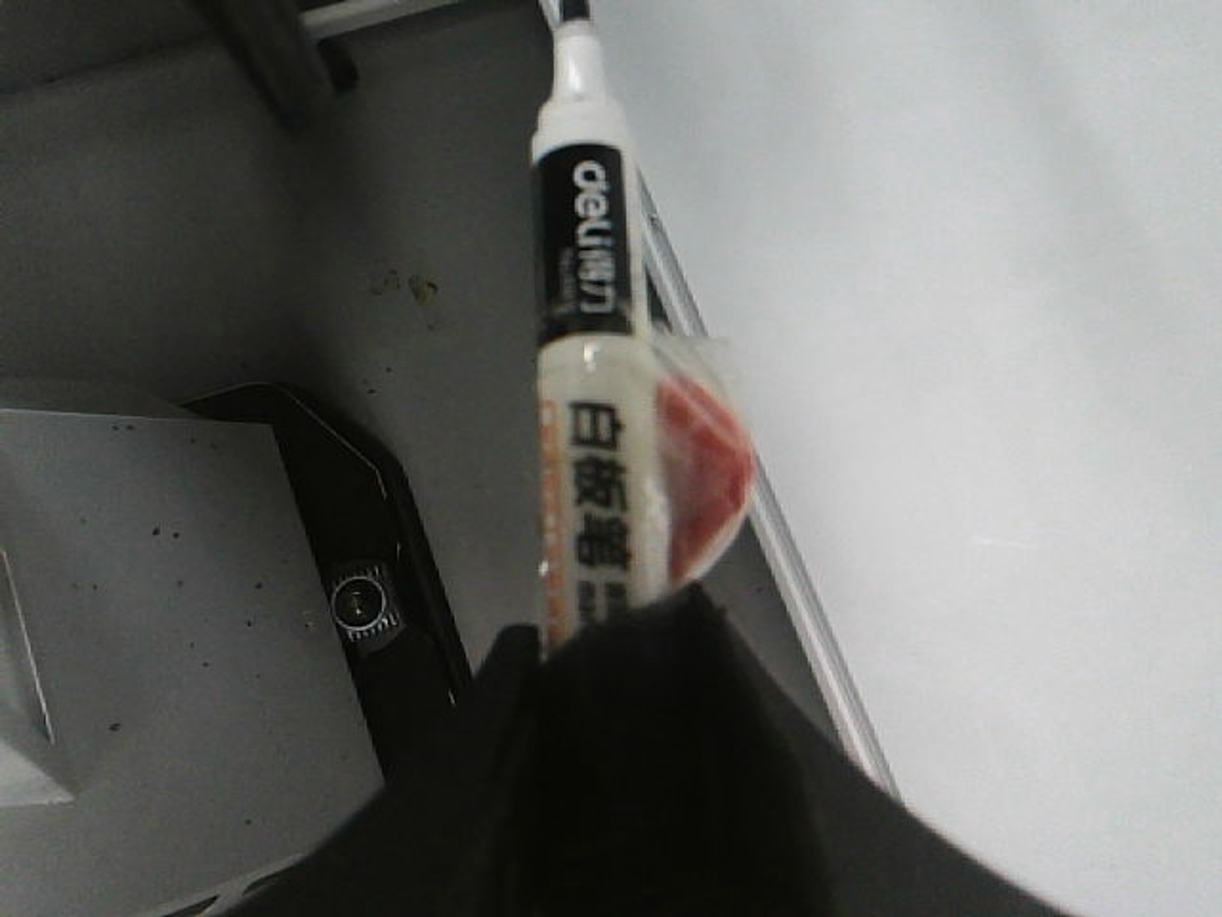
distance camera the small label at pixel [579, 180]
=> roughly 12.3 centimetres
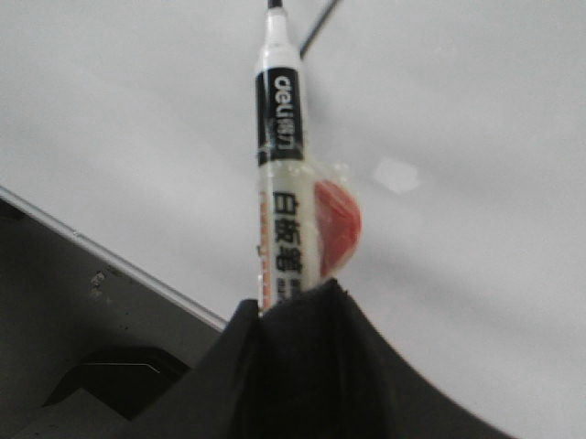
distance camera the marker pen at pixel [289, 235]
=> roughly 11.2 centimetres
